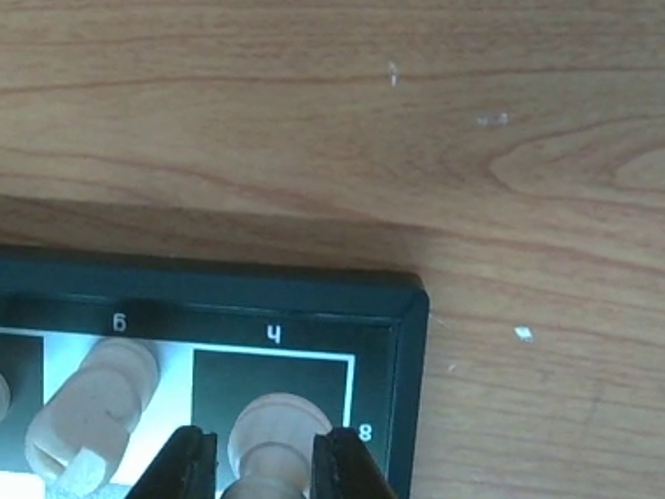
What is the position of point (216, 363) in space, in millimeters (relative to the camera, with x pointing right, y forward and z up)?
(-24, 140, -23)

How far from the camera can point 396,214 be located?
0.152 m

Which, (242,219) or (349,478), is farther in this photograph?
(242,219)

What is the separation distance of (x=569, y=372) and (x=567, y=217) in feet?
0.114

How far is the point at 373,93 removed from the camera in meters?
0.146

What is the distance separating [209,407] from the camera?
5.57 inches

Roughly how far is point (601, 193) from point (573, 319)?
1.11 inches

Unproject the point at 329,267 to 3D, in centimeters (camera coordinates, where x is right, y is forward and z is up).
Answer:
(-0.1, 15.3, -0.4)

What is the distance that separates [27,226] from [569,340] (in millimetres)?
124

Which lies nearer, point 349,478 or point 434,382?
point 349,478

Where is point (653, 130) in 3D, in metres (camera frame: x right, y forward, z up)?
(0.067, 0.150, 0.025)

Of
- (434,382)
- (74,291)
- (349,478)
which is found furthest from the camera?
(434,382)

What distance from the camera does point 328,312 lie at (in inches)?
5.47

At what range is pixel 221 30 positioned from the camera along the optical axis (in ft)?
0.469

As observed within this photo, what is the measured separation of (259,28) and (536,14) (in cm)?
5.7

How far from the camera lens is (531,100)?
0.484 ft

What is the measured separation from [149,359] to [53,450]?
0.036 meters

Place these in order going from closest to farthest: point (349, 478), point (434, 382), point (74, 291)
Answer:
point (349, 478) < point (74, 291) < point (434, 382)

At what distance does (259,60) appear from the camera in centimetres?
14.4

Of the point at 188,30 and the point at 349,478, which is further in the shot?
the point at 188,30

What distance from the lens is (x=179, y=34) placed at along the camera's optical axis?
143mm

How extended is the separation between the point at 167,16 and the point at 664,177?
4.36 inches

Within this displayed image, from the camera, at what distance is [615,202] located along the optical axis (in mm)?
152
